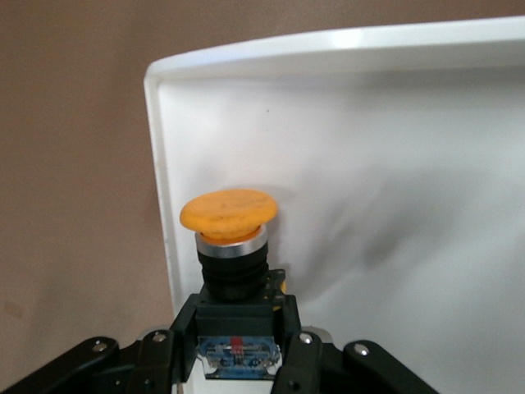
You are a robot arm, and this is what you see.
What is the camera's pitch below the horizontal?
71°
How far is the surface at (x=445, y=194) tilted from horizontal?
5°
